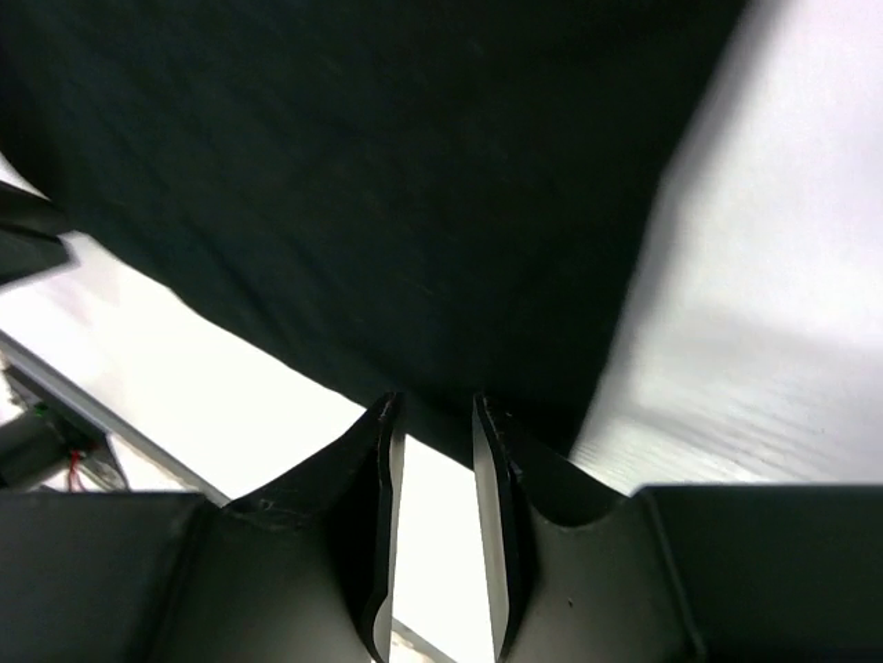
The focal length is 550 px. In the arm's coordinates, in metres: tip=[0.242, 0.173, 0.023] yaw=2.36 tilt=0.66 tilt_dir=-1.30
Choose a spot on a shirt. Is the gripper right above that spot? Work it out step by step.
Shirt: at (388, 181)
Where the gripper would land: (468, 375)
Offset right in the picture: about -0.025 m
Offset up in the picture: about 0.054 m
Picture right, in the arm's axes = (cos(yaw), sin(yaw)) = (cos(2.36), sin(2.36)) = (-0.710, 0.704)
Picture up, in the arm's axes = (-sin(yaw), cos(yaw)) = (-0.704, -0.710)
Move = offset right * picture right + offset up * picture up = -0.025 * (-0.710, 0.704) + 0.054 * (-0.704, -0.710) = (-0.020, -0.056) m
Goal = tip + move = (0.242, 0.173) + (-0.020, -0.056) = (0.222, 0.117) m
Length of the move = sqrt((-0.020)^2 + (-0.056)^2) = 0.059 m
Lined up (within 0.02 m)? 0.059 >= 0.02, so no
